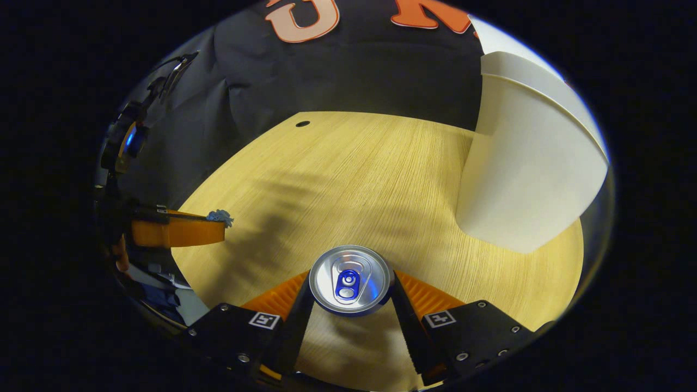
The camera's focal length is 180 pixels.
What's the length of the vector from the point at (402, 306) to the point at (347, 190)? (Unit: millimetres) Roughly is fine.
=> About 281 mm
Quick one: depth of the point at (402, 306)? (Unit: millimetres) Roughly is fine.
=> About 91 mm
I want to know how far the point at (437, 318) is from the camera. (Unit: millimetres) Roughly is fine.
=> About 61 mm
